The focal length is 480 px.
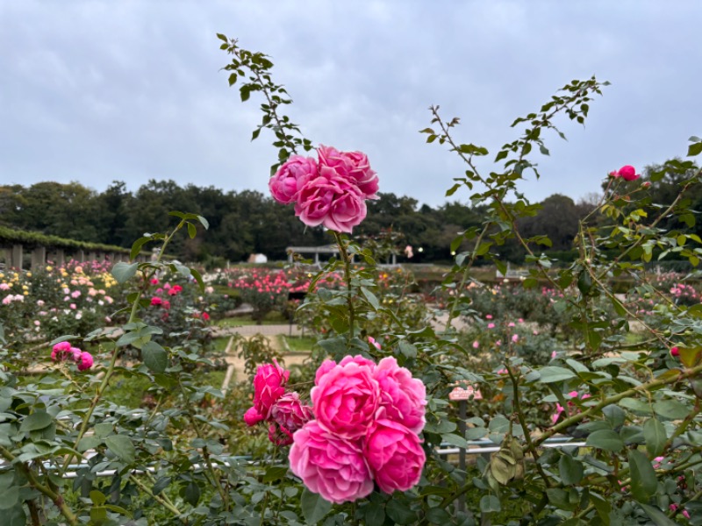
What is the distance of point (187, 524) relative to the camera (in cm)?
100

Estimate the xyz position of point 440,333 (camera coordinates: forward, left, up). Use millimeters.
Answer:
(1154, -217, -171)

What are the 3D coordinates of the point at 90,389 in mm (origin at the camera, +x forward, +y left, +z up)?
(1053, 574, -280)

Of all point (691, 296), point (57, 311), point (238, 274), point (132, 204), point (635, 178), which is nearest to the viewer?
point (635, 178)

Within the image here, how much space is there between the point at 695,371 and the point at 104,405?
3.61ft

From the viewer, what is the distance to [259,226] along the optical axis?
39.6m

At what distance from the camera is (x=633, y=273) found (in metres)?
1.52

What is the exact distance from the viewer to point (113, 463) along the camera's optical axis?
87 cm

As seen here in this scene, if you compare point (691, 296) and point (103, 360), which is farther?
point (691, 296)

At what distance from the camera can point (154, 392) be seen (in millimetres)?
1182

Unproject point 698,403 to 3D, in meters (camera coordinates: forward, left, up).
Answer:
(0.52, -0.38, -0.15)

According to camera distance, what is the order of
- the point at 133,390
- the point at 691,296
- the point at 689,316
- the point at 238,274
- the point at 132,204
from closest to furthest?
the point at 689,316 < the point at 133,390 < the point at 691,296 < the point at 238,274 < the point at 132,204

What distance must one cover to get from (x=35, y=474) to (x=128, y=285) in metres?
5.15

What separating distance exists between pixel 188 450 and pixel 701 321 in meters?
1.24

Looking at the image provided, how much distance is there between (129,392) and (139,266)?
3.86 meters

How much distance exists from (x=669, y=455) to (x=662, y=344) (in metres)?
0.25

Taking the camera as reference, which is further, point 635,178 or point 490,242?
point 635,178

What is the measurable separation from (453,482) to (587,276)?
60 centimetres

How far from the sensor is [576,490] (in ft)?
2.17

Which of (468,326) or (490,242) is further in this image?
(468,326)

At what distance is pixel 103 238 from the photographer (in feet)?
124

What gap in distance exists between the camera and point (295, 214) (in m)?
0.70

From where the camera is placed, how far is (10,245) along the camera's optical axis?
37.8 feet
